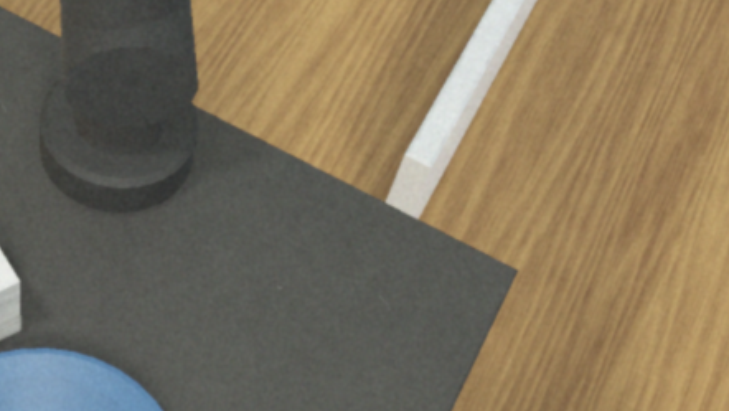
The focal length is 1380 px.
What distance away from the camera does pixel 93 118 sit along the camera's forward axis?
2.417ft

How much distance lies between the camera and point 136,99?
2.389ft

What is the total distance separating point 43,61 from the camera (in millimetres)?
857

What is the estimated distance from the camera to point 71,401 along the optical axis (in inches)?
28.82

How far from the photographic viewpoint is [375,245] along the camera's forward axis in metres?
0.835

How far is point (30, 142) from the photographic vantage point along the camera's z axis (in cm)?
82.4

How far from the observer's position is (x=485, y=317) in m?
0.823

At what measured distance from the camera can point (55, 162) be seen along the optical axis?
2.585 feet

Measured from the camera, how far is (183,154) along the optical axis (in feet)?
2.629
